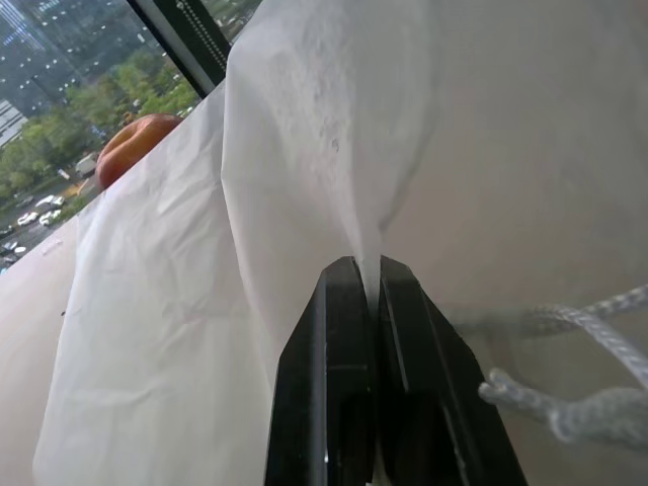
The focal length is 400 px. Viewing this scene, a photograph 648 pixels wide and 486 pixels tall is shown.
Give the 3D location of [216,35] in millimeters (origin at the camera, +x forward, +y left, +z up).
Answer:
(700, 190, 372)

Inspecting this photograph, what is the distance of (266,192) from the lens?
12.3cm

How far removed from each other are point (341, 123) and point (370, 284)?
5.4 cm

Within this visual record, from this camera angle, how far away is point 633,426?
7.6 centimetres

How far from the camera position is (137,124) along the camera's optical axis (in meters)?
0.308

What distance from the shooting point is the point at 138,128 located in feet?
0.988

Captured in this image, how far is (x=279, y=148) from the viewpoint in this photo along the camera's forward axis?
12.6cm

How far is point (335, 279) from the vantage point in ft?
0.261

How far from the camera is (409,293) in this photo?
72 mm

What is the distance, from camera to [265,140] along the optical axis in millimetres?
131

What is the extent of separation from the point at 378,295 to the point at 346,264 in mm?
12

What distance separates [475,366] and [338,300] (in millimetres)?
26

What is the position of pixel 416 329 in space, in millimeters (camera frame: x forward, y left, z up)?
(64, -15, -14)

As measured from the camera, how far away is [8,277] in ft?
1.523

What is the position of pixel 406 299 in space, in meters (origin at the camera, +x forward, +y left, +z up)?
(0.070, -0.015, -0.010)
